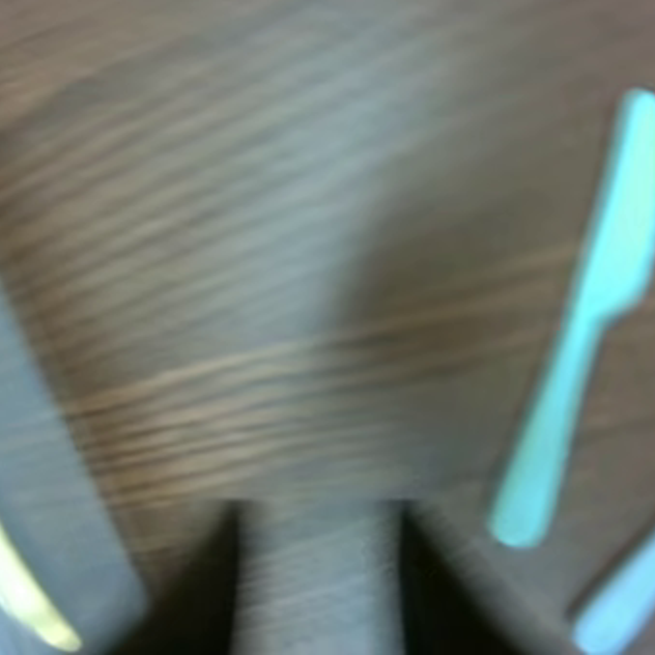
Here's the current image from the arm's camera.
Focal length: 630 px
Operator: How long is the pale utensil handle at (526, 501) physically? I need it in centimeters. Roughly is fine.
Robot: I'd say 10 cm.
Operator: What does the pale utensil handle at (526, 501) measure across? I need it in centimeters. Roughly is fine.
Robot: Around 2 cm, I'd say.
